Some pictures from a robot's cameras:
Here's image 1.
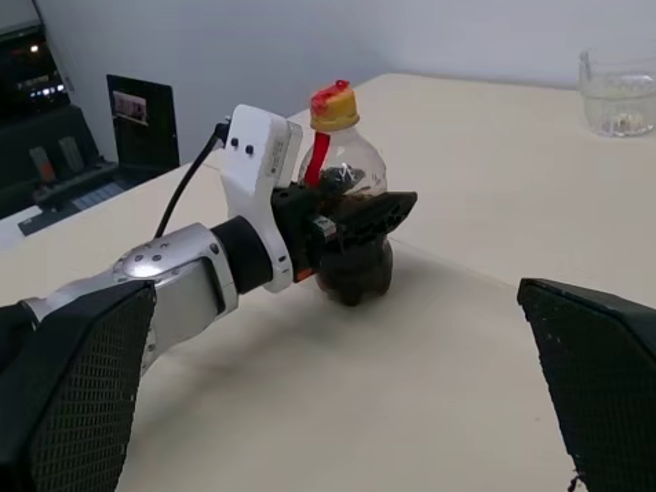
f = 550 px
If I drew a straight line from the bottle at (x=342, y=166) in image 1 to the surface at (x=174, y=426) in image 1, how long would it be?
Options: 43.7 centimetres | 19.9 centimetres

19.9 centimetres

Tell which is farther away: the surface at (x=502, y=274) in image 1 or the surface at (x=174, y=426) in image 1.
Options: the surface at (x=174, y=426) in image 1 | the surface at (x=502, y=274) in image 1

the surface at (x=502, y=274) in image 1

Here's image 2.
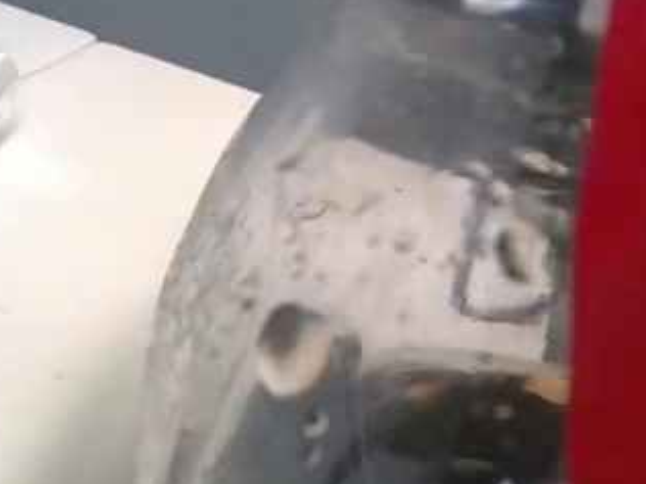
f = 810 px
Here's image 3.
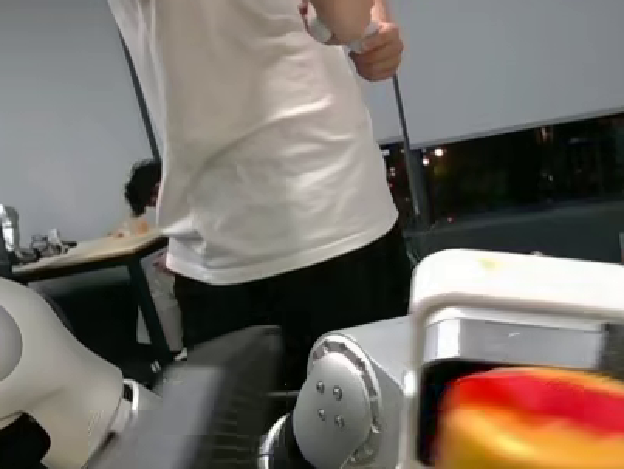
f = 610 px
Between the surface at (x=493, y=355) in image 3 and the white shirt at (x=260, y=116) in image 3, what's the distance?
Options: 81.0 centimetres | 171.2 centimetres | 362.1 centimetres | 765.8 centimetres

81.0 centimetres

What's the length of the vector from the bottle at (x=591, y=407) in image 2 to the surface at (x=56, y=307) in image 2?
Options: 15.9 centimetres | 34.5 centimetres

34.5 centimetres

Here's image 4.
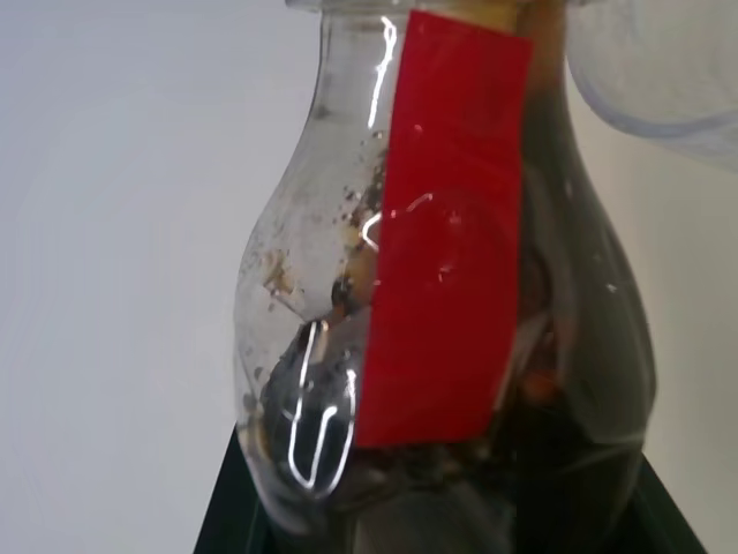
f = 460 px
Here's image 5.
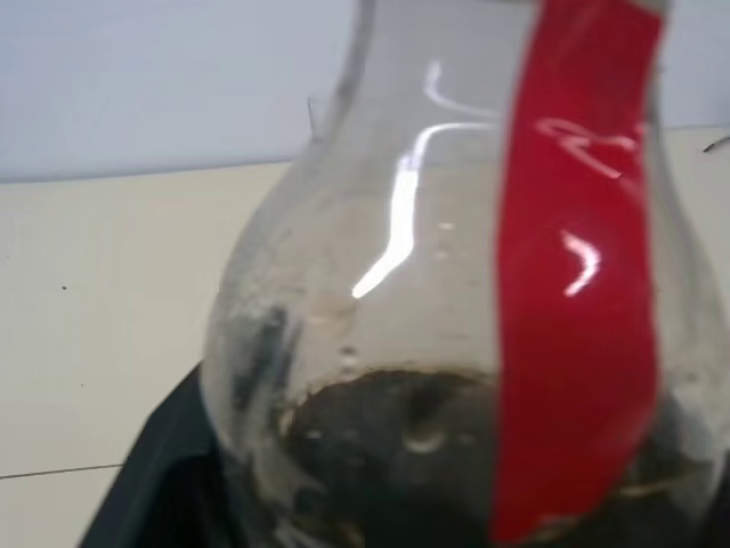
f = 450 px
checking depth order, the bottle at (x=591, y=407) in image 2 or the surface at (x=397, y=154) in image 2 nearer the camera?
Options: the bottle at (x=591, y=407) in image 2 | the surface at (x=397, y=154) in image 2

the bottle at (x=591, y=407) in image 2

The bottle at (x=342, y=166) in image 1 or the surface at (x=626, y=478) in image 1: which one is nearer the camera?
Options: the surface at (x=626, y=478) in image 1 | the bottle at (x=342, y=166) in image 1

the surface at (x=626, y=478) in image 1

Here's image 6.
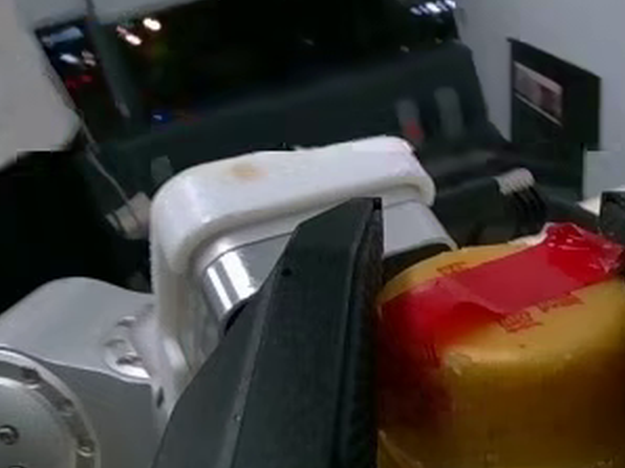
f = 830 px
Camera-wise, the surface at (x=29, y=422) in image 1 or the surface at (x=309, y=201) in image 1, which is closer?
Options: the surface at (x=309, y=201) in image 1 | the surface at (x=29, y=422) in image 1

the surface at (x=29, y=422) in image 1

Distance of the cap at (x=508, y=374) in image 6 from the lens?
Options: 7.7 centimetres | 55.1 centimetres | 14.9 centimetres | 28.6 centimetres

7.7 centimetres

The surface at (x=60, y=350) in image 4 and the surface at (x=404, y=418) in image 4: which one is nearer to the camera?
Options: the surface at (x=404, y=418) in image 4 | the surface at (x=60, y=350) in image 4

the surface at (x=404, y=418) in image 4

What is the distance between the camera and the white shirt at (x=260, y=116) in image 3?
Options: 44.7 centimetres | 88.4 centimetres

88.4 centimetres

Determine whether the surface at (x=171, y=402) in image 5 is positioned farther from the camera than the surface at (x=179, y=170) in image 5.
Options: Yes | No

No

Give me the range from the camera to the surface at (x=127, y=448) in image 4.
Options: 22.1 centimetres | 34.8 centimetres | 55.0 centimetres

34.8 centimetres

